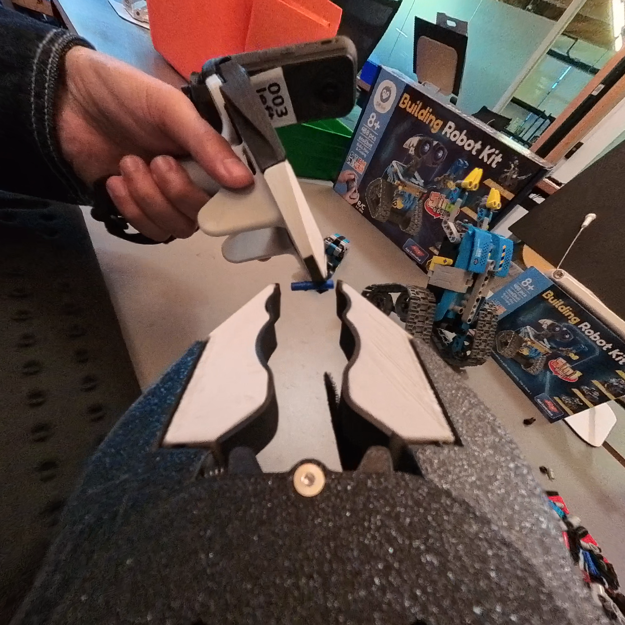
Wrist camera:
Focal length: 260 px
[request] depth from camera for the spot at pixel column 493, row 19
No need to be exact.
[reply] 3.0 metres.
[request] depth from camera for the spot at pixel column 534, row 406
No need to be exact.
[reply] 0.4 metres.
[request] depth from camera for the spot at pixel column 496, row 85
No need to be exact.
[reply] 3.0 metres.
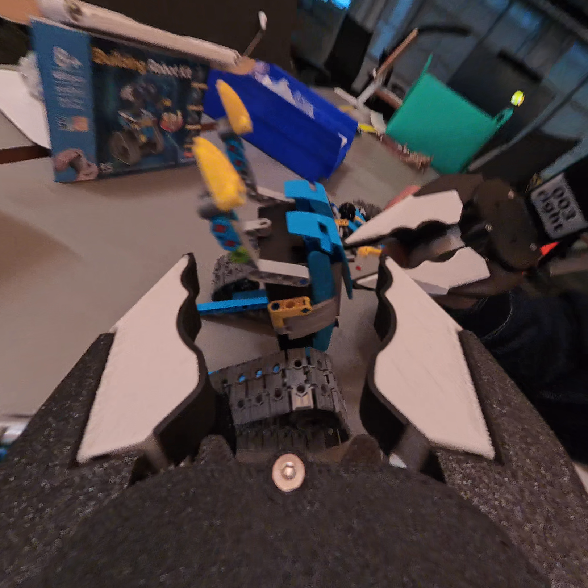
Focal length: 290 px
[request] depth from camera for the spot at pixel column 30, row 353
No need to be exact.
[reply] 0.2 metres.
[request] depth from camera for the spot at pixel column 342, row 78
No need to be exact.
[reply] 3.0 metres.
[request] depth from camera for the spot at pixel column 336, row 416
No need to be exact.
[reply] 0.2 metres.
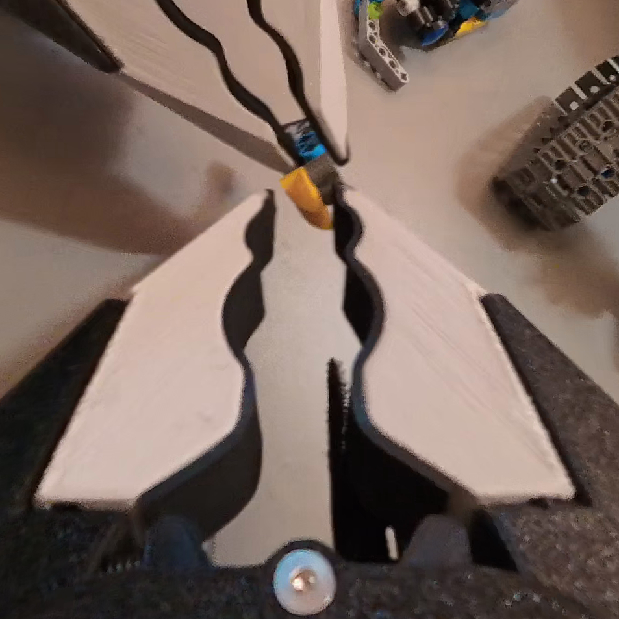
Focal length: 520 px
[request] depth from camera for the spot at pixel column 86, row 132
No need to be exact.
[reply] 0.2 metres.
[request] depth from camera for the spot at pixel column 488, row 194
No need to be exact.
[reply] 0.3 metres.
